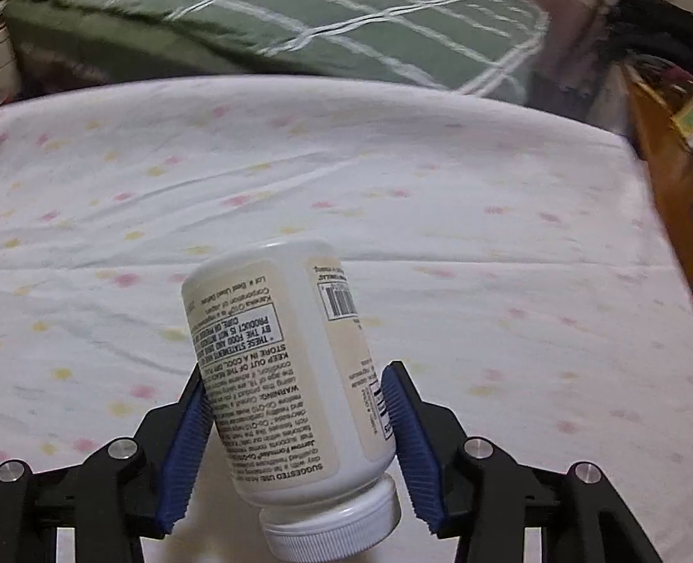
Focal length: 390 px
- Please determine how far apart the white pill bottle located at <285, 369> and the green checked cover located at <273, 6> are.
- 102.8 cm.
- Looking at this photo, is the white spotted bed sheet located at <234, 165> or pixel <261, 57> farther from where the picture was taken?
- Pixel <261, 57>.
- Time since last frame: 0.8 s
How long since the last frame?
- 0.8 s
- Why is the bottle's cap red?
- The cap isn't red; it is white.
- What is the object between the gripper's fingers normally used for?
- It is normally used to hold pills or supplements.
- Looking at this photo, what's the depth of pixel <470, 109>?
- 26.9 cm.
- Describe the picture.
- A black gripper with blue pads is around a white supplement bottle with a beige label, over a white sheet with pink and yellow marks, with a green cover with white lines behind.
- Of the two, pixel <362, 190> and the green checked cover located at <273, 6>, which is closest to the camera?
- Pixel <362, 190>.
